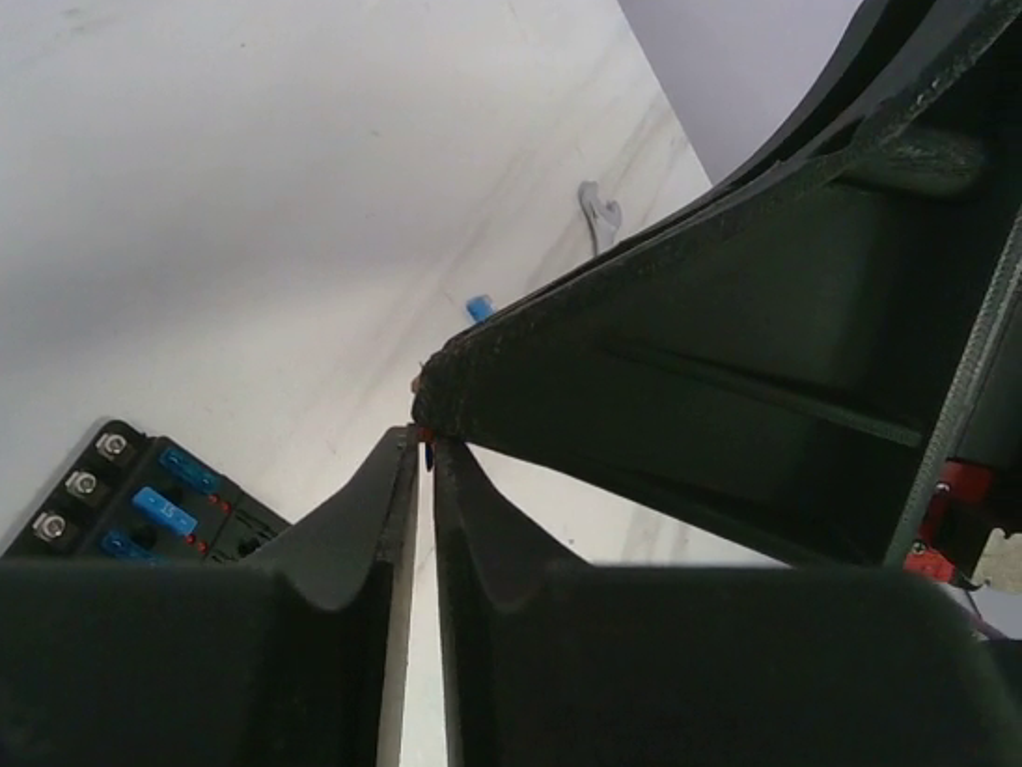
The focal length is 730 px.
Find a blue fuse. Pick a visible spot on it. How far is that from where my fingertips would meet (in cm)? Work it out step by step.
Where the fingertips would meet: at (394, 436), depth ≈ 15.0 cm
Blue fuse: at (153, 504), depth ≈ 20.3 cm
Forward = object depth - fingertip depth = 20.3 - 15.0 = 5.3 cm
Right of the fingertips ≈ -6.9 cm
Down from the fingertips ≈ 2.6 cm
Distance = √(forward² + right² + down²) = √(5.3² + (-6.9)² + 2.6²) = 9.1 cm
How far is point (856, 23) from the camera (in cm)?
13.5
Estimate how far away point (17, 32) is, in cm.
25.8
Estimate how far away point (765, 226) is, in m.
0.109
